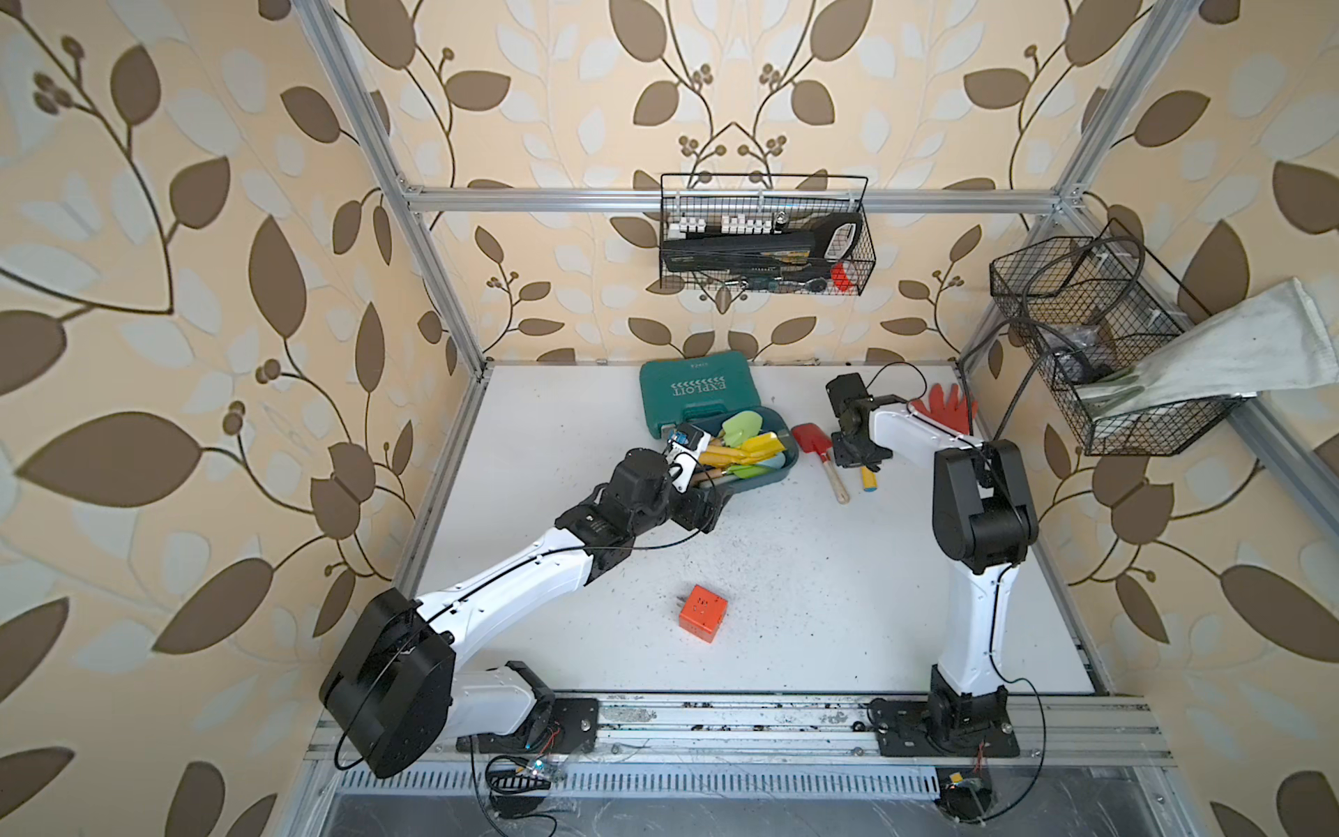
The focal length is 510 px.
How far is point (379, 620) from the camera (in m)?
0.435
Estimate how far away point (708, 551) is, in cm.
93.8
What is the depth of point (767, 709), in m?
0.781
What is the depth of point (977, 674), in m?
0.634
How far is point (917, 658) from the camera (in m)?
0.821
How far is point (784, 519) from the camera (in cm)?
97.4
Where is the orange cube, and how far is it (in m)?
(703, 612), 0.808 m
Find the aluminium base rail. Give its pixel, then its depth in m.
(747, 727), 0.765 m
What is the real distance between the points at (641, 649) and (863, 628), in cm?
36.9
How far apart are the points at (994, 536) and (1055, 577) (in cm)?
54.4
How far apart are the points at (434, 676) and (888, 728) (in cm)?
64.9
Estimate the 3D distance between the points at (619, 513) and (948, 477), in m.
0.382
